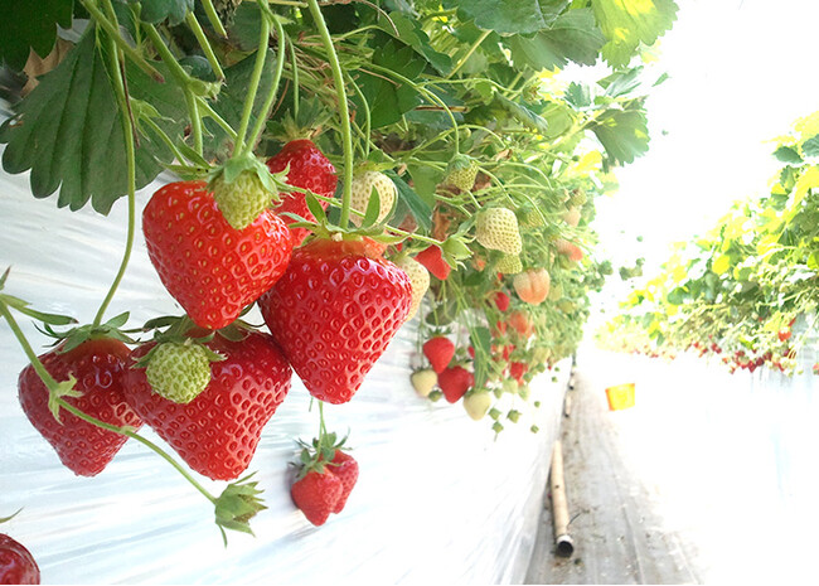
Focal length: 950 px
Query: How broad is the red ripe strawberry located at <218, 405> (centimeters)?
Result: approx. 4.4 cm
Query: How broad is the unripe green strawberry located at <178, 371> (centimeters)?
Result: approx. 1.7 cm
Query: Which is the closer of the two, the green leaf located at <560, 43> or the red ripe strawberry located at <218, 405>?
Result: the red ripe strawberry
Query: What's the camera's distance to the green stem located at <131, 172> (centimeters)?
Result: approx. 24.8 cm
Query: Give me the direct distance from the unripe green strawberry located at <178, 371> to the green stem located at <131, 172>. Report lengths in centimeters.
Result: approx. 5.3 cm
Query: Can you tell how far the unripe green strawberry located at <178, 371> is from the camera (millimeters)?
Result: approx. 245 mm
